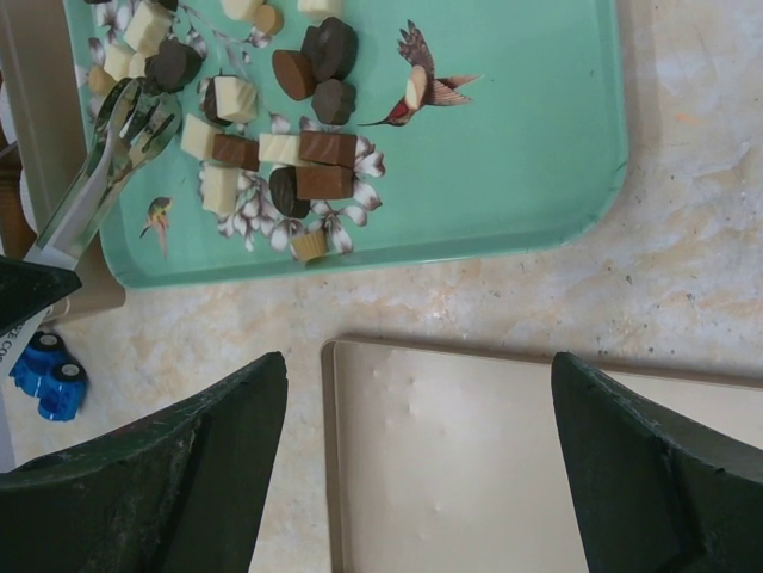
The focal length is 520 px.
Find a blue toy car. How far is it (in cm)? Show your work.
Location: (48, 373)
Opposite edges: (31, 395), (74, 359)
Apparent span = √((74 − 31)² + (395 − 359)²) = 56 px
Real span ≈ 5.5 cm
Depth = focal length × real span ÷ apparent span = 520 × 5.5 ÷ 56 = 51.1 cm
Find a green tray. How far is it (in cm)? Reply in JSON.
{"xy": [490, 179], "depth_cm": 28.7}
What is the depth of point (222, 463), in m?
0.099
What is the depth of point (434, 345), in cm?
32.2
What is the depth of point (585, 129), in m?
0.259
